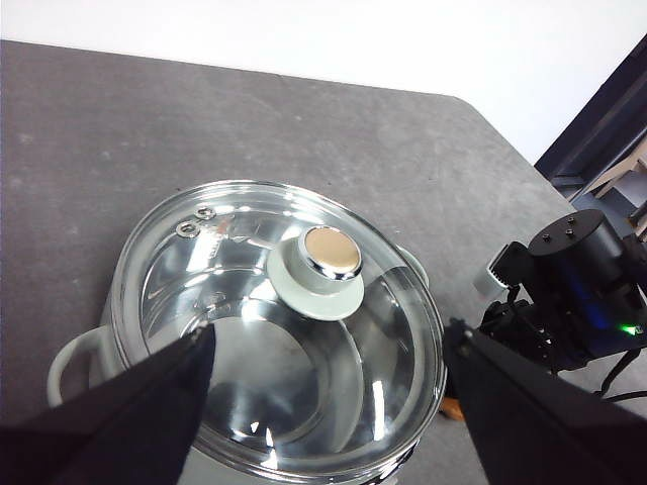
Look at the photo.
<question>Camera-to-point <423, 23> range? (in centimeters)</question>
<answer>89</answer>
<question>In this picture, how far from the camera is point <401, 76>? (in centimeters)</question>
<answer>98</answer>
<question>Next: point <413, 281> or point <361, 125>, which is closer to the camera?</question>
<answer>point <413, 281></answer>
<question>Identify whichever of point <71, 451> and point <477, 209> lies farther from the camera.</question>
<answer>point <477, 209></answer>
